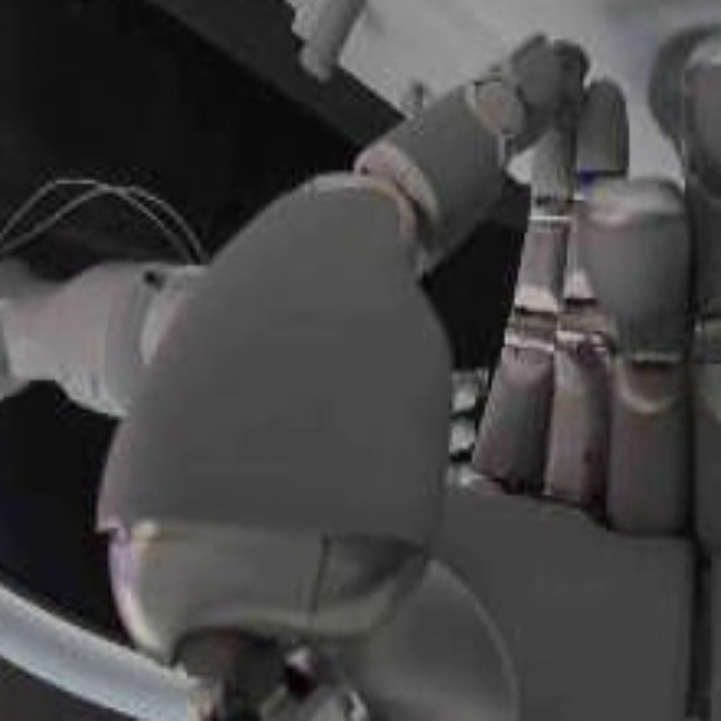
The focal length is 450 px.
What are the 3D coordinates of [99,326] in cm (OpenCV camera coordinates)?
(-20.6, -1.2, 33.0)

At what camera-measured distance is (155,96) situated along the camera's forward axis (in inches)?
20.66

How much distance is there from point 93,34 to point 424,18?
1.758 feet

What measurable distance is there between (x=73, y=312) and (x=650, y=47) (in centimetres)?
41.9

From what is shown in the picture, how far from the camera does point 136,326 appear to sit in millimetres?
328

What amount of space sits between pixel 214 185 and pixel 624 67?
562 mm

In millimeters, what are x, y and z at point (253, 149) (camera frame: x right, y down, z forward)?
(-157, -230, 597)

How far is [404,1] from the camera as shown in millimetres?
159

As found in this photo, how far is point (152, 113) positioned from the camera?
0.529 m

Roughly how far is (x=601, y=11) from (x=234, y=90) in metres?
0.560

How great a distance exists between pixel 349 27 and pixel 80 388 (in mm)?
327

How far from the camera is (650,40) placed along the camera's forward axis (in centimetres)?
10.6

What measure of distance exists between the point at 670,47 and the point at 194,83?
1.937 feet

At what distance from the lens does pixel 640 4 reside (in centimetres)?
9.6

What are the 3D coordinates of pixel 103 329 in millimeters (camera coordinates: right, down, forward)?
(-202, -11, 329)

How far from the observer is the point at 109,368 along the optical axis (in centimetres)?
33.1

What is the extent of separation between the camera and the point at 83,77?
0.482 m

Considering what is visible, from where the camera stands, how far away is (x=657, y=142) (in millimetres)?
158
